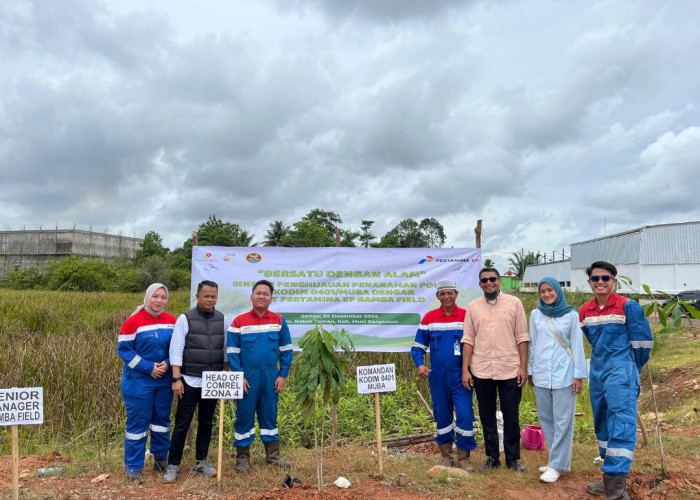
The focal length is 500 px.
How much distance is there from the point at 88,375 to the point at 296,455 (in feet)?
10.5

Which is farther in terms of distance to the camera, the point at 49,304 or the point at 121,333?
the point at 49,304

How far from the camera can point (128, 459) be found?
167 inches

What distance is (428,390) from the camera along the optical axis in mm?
7215

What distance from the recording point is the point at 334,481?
420 centimetres

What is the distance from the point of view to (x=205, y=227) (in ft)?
138

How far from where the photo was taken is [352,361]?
7.45 metres

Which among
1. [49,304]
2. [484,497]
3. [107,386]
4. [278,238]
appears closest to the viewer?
[484,497]

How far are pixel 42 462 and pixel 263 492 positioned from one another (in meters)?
2.66

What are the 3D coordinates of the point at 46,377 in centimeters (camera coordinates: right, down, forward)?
(-399, 168, 657)

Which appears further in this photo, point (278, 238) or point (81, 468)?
point (278, 238)

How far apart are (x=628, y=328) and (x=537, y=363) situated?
0.77 m

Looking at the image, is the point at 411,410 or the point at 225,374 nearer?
the point at 225,374

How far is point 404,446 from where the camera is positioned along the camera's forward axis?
5613 mm

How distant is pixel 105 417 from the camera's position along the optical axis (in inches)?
248

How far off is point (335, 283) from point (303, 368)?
2.16 metres

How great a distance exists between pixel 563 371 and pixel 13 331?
9652 mm

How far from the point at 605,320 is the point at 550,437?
114 cm

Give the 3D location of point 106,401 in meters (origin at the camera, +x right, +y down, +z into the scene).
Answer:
(-3.12, 1.94, 6.40)

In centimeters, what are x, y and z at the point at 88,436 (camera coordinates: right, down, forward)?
(-314, 224, 599)

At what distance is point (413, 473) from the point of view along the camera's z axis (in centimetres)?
438

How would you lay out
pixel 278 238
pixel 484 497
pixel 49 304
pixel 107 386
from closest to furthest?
pixel 484 497 → pixel 107 386 → pixel 49 304 → pixel 278 238

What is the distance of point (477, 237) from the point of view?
6375 millimetres
